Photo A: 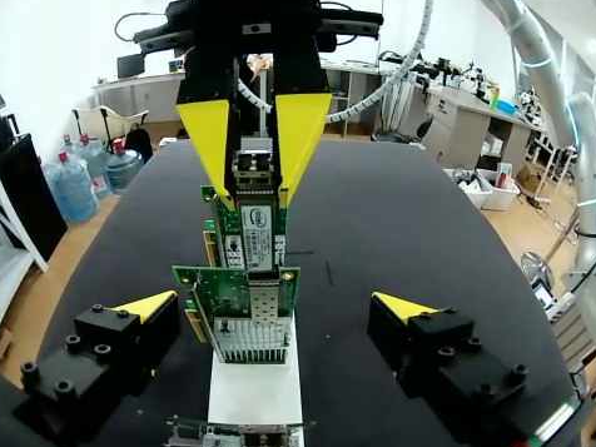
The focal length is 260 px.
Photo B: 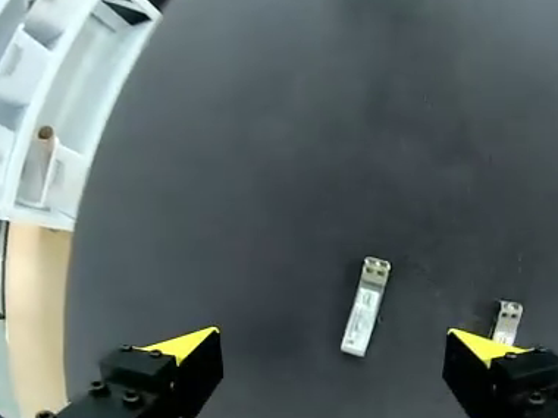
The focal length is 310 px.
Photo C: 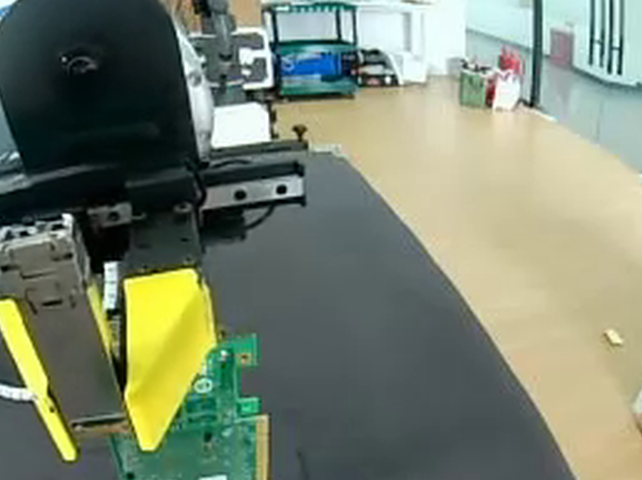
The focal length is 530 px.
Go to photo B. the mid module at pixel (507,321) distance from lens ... 0.125m
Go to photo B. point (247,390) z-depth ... 0.175m
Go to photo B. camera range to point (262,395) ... 0.171m
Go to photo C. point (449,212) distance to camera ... 2.256m
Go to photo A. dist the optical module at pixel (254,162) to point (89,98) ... 2.834m
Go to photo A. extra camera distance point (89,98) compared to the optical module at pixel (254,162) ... 1.648m
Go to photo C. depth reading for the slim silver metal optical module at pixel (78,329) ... 0.085m
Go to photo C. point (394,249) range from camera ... 0.533m
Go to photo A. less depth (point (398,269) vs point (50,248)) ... point (398,269)
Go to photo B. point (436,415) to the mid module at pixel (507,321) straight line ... 0.068m
